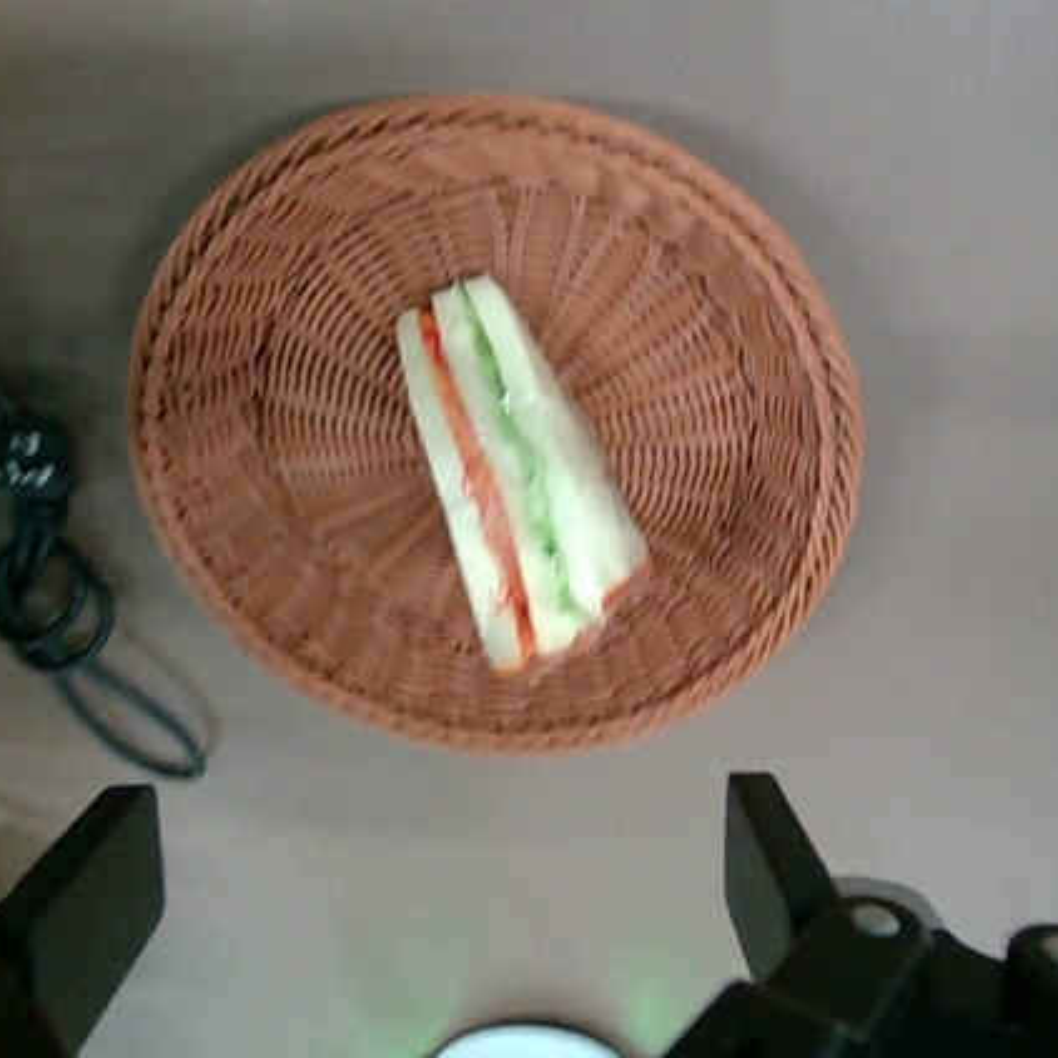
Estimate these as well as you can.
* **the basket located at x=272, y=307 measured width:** 29 cm
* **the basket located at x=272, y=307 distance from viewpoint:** 41 cm
